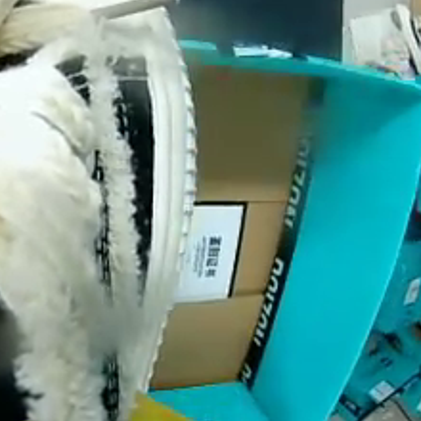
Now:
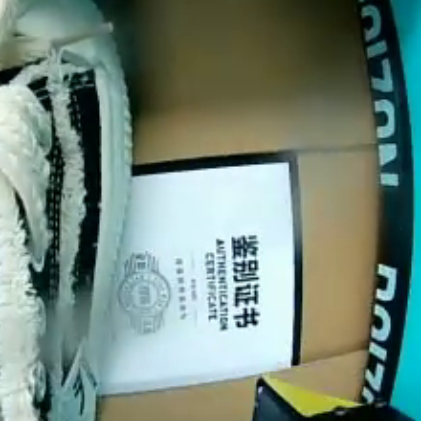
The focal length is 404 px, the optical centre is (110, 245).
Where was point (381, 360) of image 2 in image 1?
[271, 302]
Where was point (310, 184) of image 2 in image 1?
[251, 216]
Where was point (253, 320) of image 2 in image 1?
[212, 274]
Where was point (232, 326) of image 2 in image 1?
[203, 276]
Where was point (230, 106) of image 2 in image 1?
[223, 178]
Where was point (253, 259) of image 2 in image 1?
[218, 247]
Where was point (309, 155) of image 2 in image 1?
[254, 204]
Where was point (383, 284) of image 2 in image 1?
[277, 266]
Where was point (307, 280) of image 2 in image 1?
[241, 258]
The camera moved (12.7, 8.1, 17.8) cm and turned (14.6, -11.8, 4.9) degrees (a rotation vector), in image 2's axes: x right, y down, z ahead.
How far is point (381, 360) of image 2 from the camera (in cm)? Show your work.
In image 1: (271, 302)
Lens distortion: too large to triangulate
Depth by eye ≈ 17.1 cm
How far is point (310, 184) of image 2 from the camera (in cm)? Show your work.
In image 1: (251, 216)
Lens distortion: too large to triangulate
Depth by eye ≈ 17.8 cm
